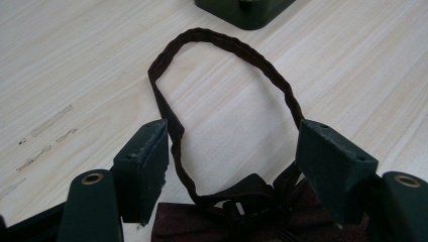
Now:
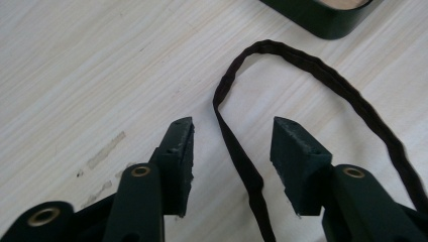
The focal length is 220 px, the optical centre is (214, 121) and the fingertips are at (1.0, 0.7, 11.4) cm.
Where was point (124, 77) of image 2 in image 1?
[80, 64]
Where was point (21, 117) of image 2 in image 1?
out of view
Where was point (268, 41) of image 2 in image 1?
[198, 29]
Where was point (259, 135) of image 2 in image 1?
[188, 100]
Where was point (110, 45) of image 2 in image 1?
[72, 42]
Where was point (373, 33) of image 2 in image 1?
[284, 25]
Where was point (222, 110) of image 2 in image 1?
[158, 83]
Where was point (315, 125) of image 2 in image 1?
[234, 89]
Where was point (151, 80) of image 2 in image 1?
[103, 65]
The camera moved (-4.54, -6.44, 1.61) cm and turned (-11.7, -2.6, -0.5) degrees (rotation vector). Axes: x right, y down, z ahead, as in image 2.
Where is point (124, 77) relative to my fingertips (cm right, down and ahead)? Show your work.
Same point in image 1: (80, 64)
Lens distortion: small
Corrected for the turn = (80, 64) rotated by (11.7, 2.6, 0.5) degrees = (84, 14)
Disparity in y = 14 - 77 = -63 px
Pixels from centre = 14 - 121 = -107 px
Depth = (focal length * move down - pixels from centre * move ahead) / disparity = (220 * (-6.44) - (-107) * 1.61) / (-63) = (-1416.8 - (-172.27)) / (-63) = -1244.53 / (-63) = 19.8 cm
Right of the camera = (x - centre x) * depth / focal length = (124 - 214) * 19.8 / 220 = -8.1 cm
Down from the camera = (y - centre y) * depth / focal length = (77 - 121) * 19.8 / 220 = -4.0 cm
Offset = (right, down, depth) - fingertips = (-8.1, -4.0, 19.8) - (1.0, 0.7, 11.4) = (-9.1, -4.7, 8.4) cm
Between the fingers? no
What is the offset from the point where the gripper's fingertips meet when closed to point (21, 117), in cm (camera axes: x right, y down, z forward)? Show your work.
Same point in image 1: out of view, so can't triangulate
Estimated depth ≈ 20.1 cm
Right of the camera ≈ -17.8 cm
Down from the camera ≈ -0.3 cm
Offset = (right, down, depth) - fingertips = (-17.8, -0.3, 20.1) - (1.0, 0.7, 11.4) = (-18.8, -1.0, 8.7) cm
Between the fingers? no
